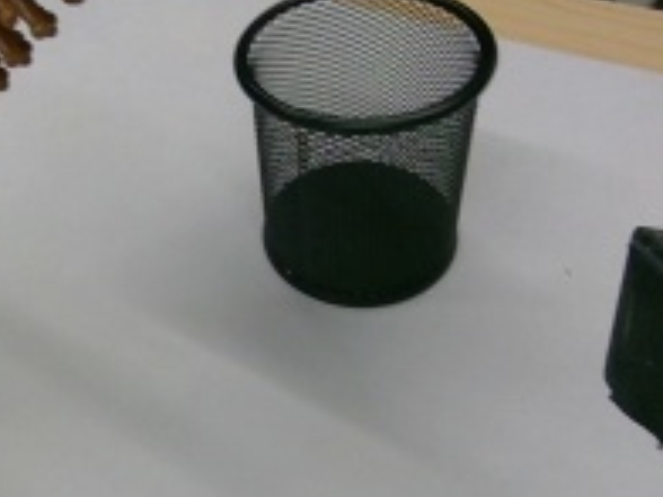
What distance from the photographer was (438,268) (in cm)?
31.4

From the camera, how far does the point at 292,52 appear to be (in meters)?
0.292

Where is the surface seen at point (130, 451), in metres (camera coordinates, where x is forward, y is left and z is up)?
(0.265, 0.074, -0.074)

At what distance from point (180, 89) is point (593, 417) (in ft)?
0.864

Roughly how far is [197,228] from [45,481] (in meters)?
0.132

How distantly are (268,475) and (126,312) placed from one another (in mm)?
93

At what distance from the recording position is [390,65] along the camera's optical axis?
30.4 cm

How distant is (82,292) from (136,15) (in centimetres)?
23.3

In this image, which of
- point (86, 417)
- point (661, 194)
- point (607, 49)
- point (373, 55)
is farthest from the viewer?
point (607, 49)

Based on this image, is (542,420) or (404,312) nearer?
(542,420)

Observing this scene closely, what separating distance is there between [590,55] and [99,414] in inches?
13.57

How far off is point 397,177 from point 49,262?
0.550 feet

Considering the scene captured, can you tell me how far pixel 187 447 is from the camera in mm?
267

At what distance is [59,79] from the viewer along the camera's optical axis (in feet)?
1.378

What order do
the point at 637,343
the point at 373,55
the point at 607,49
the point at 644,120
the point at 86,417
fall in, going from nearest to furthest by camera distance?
the point at 637,343 < the point at 86,417 < the point at 373,55 < the point at 644,120 < the point at 607,49

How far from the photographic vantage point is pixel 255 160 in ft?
1.210

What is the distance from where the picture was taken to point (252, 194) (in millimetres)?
353

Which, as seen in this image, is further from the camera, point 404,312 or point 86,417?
point 404,312

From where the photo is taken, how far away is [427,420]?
27.7cm

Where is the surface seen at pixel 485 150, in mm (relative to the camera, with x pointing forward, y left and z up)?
(370, -71, 47)

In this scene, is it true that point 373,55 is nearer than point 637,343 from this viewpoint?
No

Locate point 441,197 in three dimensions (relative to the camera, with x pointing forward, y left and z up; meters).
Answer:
(0.283, -0.039, 0.019)

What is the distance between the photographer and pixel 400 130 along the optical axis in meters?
0.239
